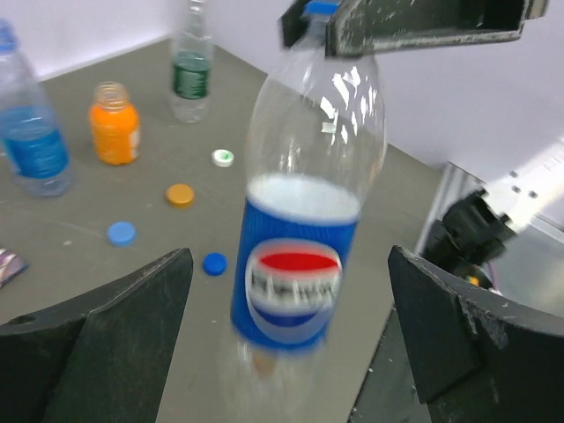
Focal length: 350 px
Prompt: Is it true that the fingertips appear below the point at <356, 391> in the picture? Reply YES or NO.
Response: NO.

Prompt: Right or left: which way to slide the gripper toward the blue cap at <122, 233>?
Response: Going by the photo, left.

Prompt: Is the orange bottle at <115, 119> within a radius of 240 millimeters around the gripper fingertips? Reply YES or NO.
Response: NO

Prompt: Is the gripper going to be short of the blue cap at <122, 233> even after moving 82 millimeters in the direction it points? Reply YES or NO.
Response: YES

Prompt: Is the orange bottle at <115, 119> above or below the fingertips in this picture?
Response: The orange bottle at <115, 119> appears above the fingertips in the picture.

